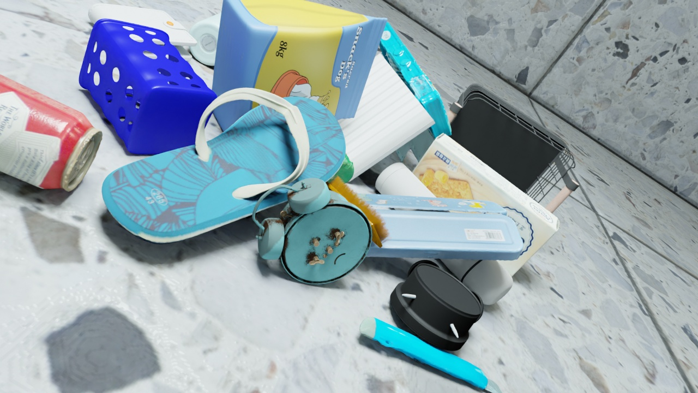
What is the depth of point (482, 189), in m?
0.701
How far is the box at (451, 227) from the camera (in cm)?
59.0
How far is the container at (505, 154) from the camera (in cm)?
86.7
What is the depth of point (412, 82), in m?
0.799
